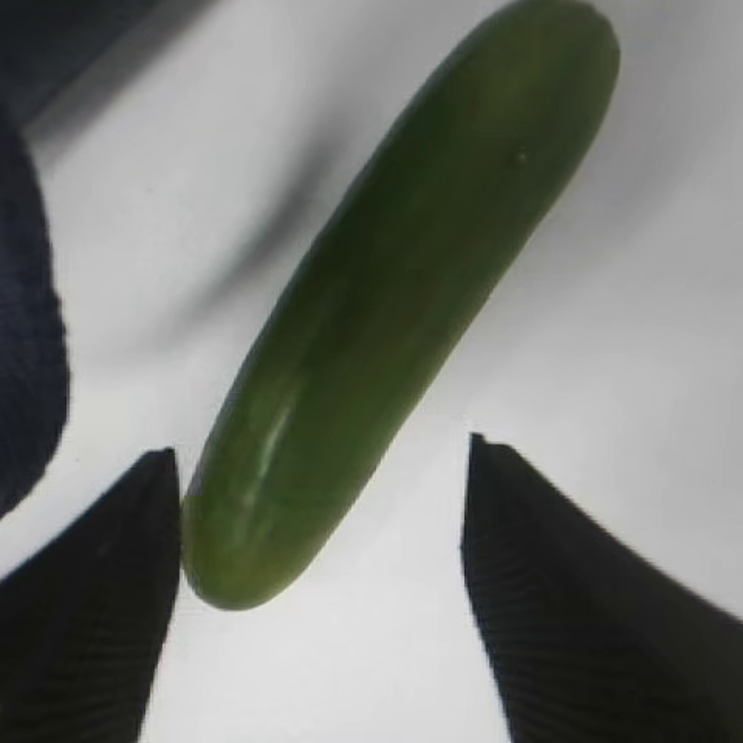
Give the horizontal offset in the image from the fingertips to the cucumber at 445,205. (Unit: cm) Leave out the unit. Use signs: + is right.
2.8
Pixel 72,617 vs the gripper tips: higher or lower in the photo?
lower
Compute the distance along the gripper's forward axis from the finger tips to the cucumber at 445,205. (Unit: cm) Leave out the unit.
6.5
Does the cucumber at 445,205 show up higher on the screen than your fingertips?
yes
